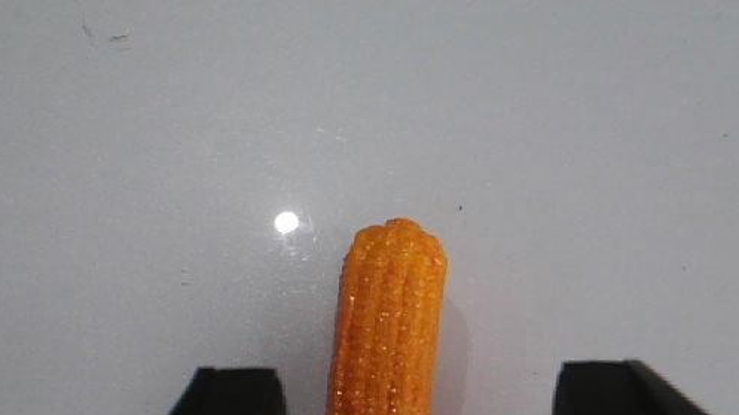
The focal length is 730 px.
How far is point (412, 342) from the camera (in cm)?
29.3
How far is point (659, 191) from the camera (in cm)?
36.9
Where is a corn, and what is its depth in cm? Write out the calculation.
Position in the image: (396, 264)
Endpoints: (330, 384), (431, 395)
Size in the image = √((431 - 330)² + (395 - 384)²) = 102 px
Actual size ≈ 4.0 cm
Distance = focal length × actual size / size in the image = 730 × 4.0 / 102 = 28.6 cm
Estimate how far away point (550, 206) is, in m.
0.368
